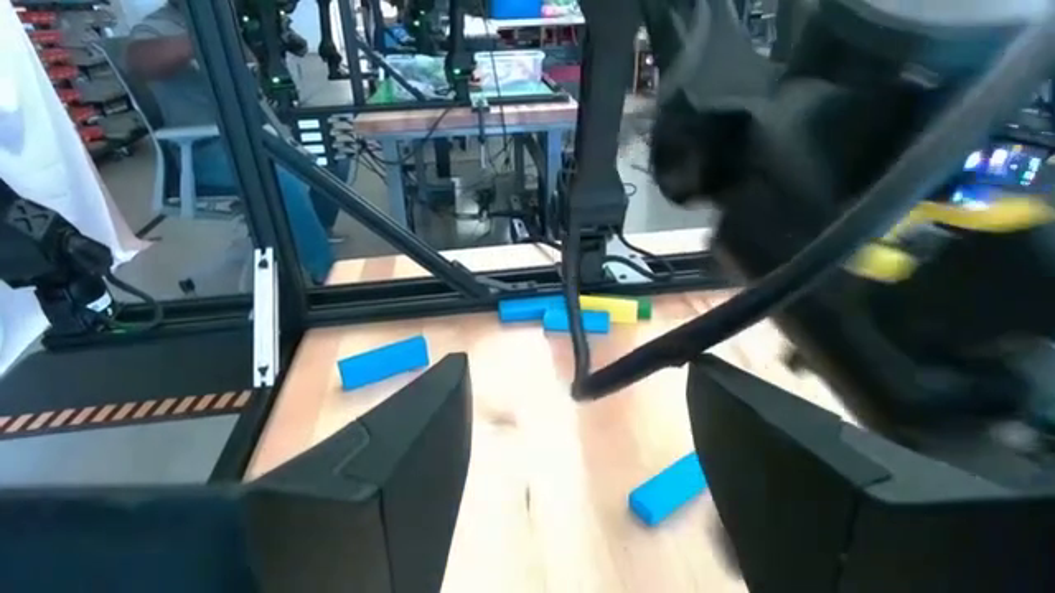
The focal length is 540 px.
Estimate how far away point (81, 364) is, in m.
0.588
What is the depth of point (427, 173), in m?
3.223
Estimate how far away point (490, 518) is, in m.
0.401
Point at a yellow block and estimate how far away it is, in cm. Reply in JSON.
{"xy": [620, 307], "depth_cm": 62.7}
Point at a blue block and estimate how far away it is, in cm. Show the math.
Position in the image: (401, 356)
Edges: (342, 375), (426, 349)
Apparent size = √((426 − 342)² + (375 − 349)²) = 88 px
Physical size ≈ 8.6 cm
Distance = focal length × physical size ÷ apparent size = 540 × 8.6 ÷ 88 = 52.8 cm
